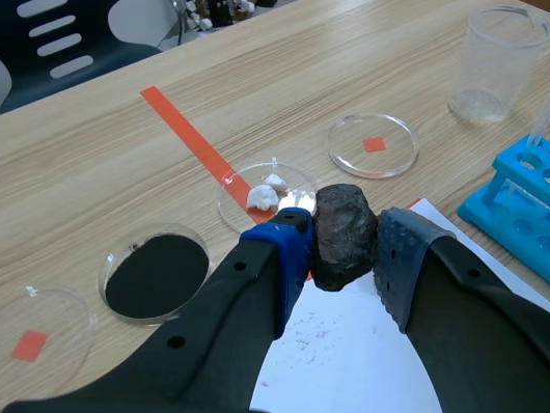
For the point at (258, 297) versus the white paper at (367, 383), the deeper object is the white paper at (367, 383).
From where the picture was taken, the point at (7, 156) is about 42.5 centimetres away.
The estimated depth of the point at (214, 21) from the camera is 174.8 centimetres.
